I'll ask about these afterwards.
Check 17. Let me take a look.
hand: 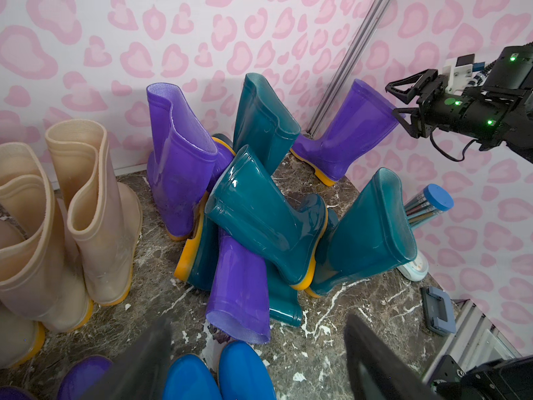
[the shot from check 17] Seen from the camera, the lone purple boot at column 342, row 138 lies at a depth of 63 cm.
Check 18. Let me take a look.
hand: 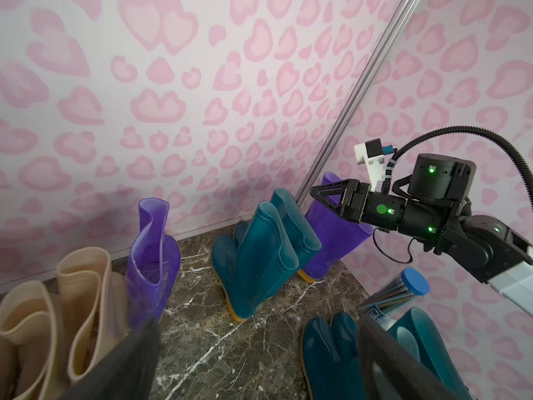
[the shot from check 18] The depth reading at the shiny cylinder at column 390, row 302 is 63 cm.
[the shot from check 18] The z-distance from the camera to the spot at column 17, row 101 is 30 cm.
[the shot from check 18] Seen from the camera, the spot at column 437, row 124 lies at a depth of 62 cm.
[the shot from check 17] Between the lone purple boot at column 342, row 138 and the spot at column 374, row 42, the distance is 32 cm.
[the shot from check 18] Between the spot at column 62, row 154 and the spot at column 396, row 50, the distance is 85 cm.
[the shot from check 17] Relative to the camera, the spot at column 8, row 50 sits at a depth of 31 cm.
